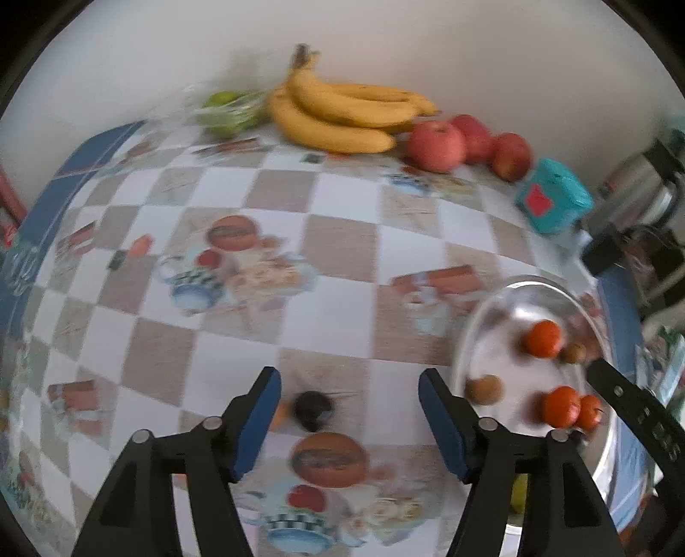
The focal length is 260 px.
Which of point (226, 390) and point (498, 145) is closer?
point (226, 390)

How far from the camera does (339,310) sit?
0.200 m

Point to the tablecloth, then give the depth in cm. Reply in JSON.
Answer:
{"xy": [343, 253], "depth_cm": 22.0}

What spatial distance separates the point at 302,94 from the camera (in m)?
0.237

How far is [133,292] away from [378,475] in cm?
25.2

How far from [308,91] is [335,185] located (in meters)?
0.132

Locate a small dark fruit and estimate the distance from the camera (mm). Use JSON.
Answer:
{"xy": [313, 409], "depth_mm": 152}

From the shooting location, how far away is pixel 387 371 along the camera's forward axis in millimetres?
186

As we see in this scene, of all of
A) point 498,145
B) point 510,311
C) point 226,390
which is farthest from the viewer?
point 498,145

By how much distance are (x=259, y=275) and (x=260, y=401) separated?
5.27 inches

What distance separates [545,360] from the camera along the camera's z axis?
0.671 ft

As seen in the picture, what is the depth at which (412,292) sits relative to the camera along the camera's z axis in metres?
0.214

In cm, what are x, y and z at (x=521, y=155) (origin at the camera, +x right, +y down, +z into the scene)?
(25.4, -21.3, 27.8)

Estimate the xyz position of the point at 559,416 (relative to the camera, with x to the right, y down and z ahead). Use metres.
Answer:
(0.184, 0.100, 0.155)

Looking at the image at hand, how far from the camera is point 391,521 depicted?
13.6cm

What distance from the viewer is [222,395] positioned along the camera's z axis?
0.533ft

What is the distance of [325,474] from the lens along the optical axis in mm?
149

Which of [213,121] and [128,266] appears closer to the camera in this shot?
[128,266]

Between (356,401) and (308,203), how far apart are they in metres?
0.180
